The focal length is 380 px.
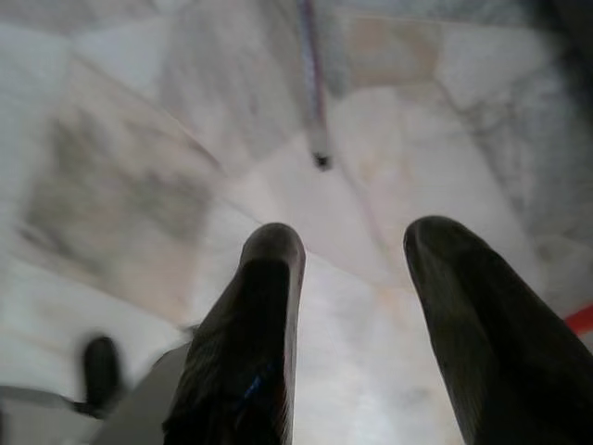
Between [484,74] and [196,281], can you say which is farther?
[484,74]

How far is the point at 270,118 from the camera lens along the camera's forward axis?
2.227 feet

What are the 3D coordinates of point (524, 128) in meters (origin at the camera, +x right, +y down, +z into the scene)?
(0.513, -0.210, 0.841)

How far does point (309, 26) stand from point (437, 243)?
1.509 feet

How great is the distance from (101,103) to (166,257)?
0.297m

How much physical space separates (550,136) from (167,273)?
0.883 metres

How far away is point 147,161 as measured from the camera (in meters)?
0.661

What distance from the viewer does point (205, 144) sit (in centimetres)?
66.9

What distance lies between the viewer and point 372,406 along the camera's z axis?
678 mm

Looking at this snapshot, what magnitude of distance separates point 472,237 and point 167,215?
635 mm

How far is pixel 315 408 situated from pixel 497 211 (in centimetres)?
53.8

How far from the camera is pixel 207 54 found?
676mm

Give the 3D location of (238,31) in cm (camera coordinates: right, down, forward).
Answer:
(-10.7, -34.7, 68.2)

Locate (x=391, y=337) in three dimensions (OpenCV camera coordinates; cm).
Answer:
(17.1, 21.2, 68.3)

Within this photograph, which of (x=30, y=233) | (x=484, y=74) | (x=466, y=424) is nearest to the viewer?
(x=466, y=424)

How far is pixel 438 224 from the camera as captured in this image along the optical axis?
0.304ft

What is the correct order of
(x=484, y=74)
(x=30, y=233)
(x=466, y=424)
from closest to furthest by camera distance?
(x=466, y=424), (x=30, y=233), (x=484, y=74)

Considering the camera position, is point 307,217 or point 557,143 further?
point 557,143

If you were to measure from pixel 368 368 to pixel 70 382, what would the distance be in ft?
1.701

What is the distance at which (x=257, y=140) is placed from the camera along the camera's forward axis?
0.676 m

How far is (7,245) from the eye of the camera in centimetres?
64.0

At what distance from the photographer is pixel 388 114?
27.71 inches

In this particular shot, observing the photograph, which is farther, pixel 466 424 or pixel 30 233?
pixel 30 233
